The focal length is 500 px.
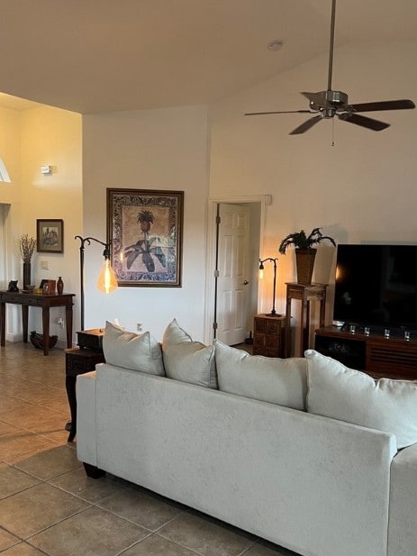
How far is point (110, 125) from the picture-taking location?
6454 mm

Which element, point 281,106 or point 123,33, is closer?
point 123,33

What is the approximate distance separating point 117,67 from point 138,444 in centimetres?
379

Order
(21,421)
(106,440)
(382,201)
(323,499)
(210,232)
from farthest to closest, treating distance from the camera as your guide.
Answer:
(210,232) > (382,201) > (21,421) > (106,440) > (323,499)

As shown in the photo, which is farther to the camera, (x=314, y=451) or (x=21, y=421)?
(x=21, y=421)

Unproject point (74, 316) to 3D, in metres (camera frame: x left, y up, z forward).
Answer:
(1.85, -0.54, 6.91)

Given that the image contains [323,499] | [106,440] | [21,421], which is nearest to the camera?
[323,499]

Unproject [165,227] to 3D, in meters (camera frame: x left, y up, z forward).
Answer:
(0.55, 0.64, 6.44)

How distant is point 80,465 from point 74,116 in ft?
16.4

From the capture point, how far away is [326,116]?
3.52 metres

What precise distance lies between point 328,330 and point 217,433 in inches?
118

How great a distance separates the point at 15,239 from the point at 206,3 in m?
4.82

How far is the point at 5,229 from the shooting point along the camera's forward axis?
295 inches

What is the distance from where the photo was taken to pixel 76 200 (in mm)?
6823

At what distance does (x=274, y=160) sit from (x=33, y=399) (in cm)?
370

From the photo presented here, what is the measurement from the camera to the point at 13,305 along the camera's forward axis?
7.48 meters

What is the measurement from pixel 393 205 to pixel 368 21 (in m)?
1.71

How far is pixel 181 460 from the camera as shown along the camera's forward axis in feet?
8.51

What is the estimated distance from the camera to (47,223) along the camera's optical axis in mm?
7193

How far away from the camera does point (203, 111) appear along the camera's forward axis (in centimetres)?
633

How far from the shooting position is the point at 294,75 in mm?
5710

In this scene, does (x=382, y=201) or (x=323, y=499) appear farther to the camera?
(x=382, y=201)

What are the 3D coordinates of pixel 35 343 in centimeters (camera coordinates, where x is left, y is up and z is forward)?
(240, -91, 692)
